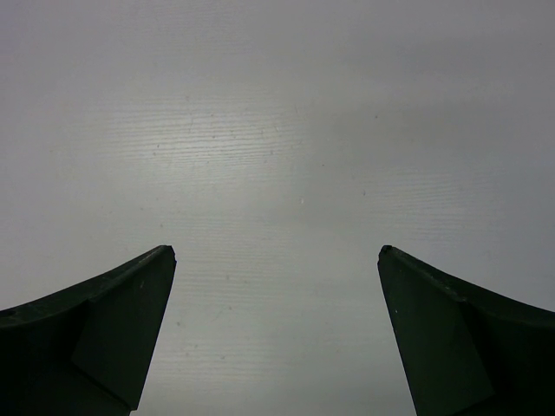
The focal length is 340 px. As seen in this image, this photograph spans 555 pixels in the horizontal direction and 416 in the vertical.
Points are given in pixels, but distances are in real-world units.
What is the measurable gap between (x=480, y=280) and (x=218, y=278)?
0.713ft

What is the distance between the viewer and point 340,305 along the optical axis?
285 mm

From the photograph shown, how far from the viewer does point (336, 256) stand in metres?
0.289

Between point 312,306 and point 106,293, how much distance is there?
219 mm

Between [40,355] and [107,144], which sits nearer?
[40,355]

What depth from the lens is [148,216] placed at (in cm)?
31.1

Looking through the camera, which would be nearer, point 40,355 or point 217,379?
point 40,355

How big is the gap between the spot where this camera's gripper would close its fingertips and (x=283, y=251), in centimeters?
14.7

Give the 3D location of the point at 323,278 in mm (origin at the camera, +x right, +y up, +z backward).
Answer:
(42, -61, -289)

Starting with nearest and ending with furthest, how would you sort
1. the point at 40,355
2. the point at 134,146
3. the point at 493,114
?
the point at 40,355
the point at 493,114
the point at 134,146

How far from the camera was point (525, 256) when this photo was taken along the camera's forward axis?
0.272 meters

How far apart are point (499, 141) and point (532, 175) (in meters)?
0.038

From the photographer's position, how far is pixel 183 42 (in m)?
0.324

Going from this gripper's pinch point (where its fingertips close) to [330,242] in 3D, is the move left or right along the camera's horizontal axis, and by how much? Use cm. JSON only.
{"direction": "right", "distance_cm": 4.8}

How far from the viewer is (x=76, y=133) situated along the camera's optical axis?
328mm

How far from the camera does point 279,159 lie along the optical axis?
0.993ft

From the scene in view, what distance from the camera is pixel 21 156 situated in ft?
1.090

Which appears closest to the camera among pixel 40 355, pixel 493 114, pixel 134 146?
pixel 40 355

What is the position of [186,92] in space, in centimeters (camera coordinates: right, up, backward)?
(-8.3, 10.7, -31.9)

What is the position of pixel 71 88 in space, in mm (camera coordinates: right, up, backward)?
(-200, 116, -333)

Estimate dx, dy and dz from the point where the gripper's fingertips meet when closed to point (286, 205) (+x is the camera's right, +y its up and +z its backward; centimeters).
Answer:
(1.1, 2.1, -14.9)

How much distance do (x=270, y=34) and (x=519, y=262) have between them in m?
0.291

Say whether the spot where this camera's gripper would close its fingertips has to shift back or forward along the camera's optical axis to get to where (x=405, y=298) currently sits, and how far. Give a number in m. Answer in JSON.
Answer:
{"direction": "back", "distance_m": 0.032}

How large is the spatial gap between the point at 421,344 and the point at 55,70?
395mm

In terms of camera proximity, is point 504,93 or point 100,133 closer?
point 504,93

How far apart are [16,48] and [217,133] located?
233 millimetres

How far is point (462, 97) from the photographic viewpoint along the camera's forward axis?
0.290 m
